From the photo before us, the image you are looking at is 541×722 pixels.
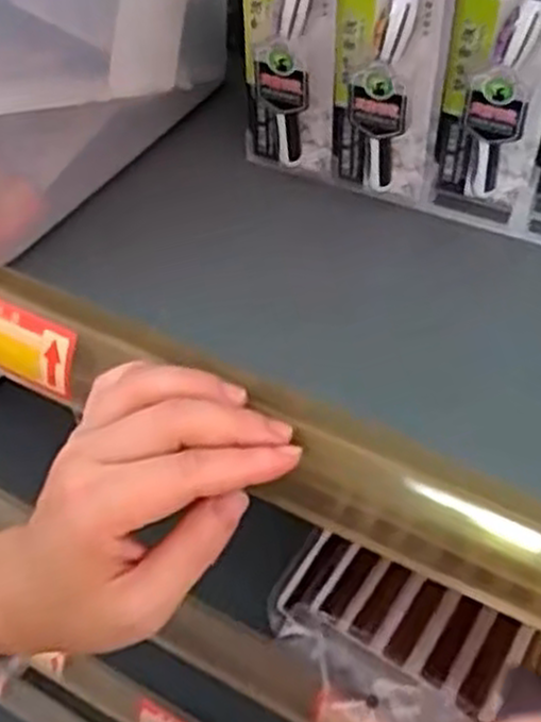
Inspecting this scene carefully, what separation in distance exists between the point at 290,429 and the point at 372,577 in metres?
0.24

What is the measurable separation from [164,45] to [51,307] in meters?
0.17

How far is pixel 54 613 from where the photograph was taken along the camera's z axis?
1.129ft

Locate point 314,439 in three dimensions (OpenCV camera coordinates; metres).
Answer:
(0.017, 0.029, 0.347)

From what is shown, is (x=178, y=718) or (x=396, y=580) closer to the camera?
(x=396, y=580)

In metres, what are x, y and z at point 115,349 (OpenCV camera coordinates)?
(-0.069, -0.007, 0.374)

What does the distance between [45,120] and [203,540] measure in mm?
212

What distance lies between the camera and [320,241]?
0.48m

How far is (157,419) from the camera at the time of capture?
0.34 meters

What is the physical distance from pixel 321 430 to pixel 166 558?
76 mm

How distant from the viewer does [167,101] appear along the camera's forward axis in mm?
466

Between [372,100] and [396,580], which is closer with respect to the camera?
[372,100]

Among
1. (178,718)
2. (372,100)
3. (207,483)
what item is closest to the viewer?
(207,483)

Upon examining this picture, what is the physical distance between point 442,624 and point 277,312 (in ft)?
0.67

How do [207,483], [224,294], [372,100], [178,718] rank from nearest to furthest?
[207,483] < [372,100] < [224,294] < [178,718]

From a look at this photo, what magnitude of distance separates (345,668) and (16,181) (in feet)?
1.11

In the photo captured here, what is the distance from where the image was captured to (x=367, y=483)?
1.139ft

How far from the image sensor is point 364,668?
0.53m

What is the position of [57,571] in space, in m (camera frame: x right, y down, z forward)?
(-0.080, 0.076, 0.335)

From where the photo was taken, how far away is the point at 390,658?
525mm

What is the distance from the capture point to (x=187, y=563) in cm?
33.8

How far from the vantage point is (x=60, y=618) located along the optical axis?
34.4 cm
